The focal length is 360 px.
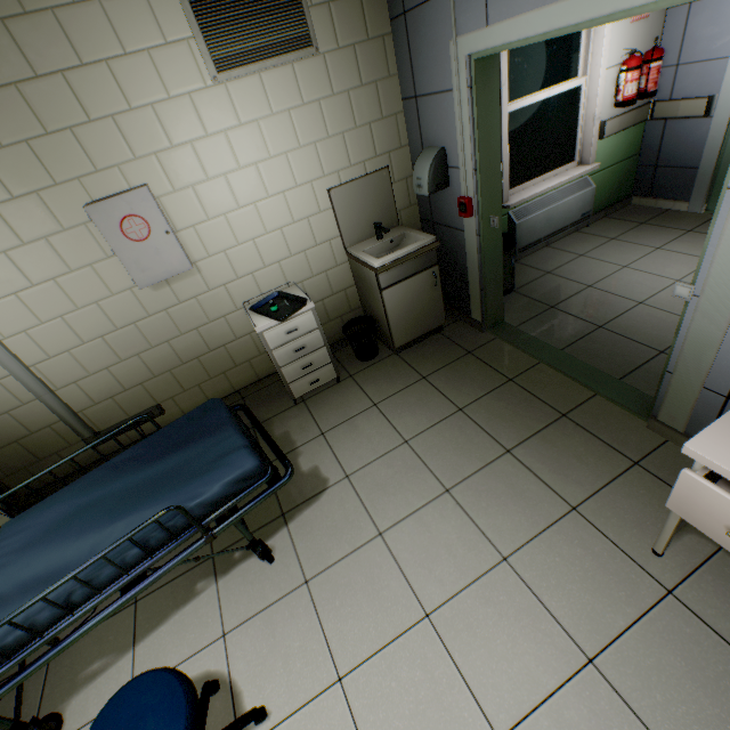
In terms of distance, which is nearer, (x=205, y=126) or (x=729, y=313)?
(x=729, y=313)

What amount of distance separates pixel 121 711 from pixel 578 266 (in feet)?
15.7

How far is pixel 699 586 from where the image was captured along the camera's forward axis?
5.47ft

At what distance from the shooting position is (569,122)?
3.99m

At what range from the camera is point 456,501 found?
2264 mm

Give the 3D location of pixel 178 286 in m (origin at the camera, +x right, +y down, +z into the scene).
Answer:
(-1.49, -0.63, 2.92)

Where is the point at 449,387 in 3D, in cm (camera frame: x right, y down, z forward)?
(71, 19, 304)

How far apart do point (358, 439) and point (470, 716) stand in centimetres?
167

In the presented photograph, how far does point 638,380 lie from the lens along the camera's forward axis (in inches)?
104

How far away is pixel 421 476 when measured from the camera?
8.07ft

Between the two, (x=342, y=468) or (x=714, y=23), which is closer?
(x=342, y=468)

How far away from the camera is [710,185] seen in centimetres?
405

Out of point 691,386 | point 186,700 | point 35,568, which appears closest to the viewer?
point 186,700

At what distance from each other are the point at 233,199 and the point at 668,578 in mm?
3512

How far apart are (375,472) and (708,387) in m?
1.95

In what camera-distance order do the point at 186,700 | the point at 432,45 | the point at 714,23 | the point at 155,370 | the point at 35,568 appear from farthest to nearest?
1. the point at 714,23
2. the point at 155,370
3. the point at 432,45
4. the point at 35,568
5. the point at 186,700

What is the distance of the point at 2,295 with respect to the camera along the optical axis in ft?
8.10

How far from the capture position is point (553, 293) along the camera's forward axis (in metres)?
3.71

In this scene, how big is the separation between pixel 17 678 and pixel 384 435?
2.17m

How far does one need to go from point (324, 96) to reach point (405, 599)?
3402mm

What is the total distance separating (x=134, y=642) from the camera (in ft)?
6.84

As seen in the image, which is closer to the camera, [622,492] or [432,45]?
[622,492]

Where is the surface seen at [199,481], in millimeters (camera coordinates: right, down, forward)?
(-819, 577, 1801)
